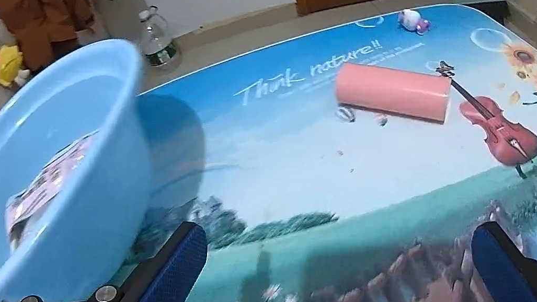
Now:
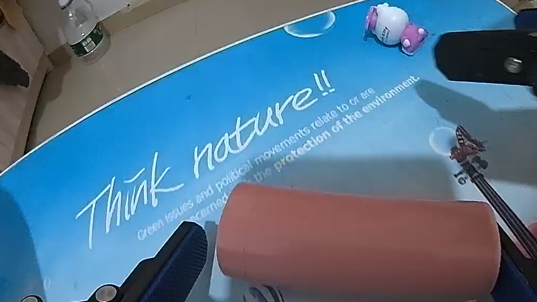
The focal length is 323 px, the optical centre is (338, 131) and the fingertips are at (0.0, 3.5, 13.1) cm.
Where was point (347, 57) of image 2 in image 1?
[388, 35]
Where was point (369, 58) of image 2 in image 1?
[399, 36]
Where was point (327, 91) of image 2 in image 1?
[378, 47]
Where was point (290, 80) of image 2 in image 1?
[360, 43]
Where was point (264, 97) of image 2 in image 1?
[347, 48]
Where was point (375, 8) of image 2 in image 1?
[403, 11]
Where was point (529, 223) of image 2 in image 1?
[475, 96]
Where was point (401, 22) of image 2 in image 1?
[416, 18]
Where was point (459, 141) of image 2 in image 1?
[441, 66]
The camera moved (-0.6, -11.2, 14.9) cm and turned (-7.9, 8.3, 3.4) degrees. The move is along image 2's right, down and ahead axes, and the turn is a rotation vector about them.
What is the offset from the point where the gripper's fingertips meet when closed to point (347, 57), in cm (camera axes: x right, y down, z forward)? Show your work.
In image 1: (388, 35)
Lens distortion: too large to triangulate
Depth by eye: about 18.0 cm
Right of the camera: about 0.5 cm
Down from the camera: about -4.3 cm
From the fingertips = (right, down, depth) - fingertips = (0.5, -4.3, 18.0) - (0.0, 3.5, 13.1) = (0.5, -7.8, 4.9) cm
Would the fingertips close on that exact spot? no
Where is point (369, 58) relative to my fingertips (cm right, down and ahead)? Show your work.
In image 1: (399, 36)
Lens distortion: too large to triangulate
Depth by eye: about 17.8 cm
Right of the camera: about 1.7 cm
Down from the camera: about -4.2 cm
From the fingertips = (right, down, depth) - fingertips = (1.7, -4.2, 17.8) - (0.0, 3.5, 13.1) = (1.7, -7.7, 4.7) cm
Would the fingertips close on that exact spot? no
